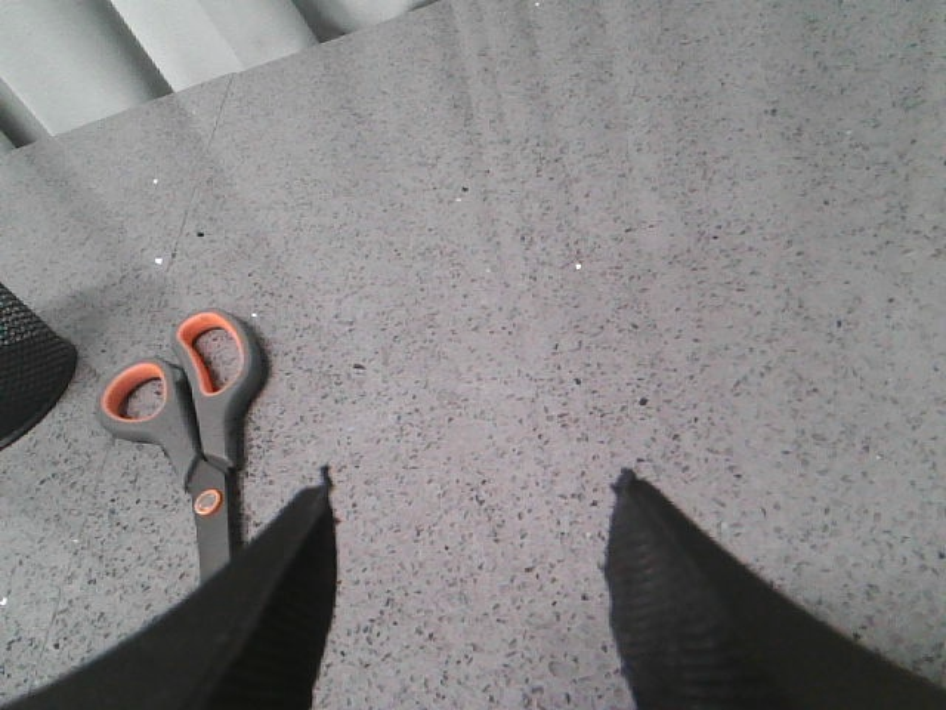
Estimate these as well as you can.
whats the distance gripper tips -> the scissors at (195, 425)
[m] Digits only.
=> 0.237
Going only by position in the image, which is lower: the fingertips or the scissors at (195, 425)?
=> the fingertips
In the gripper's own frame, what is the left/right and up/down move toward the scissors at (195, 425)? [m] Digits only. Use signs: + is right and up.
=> -0.122, -0.076
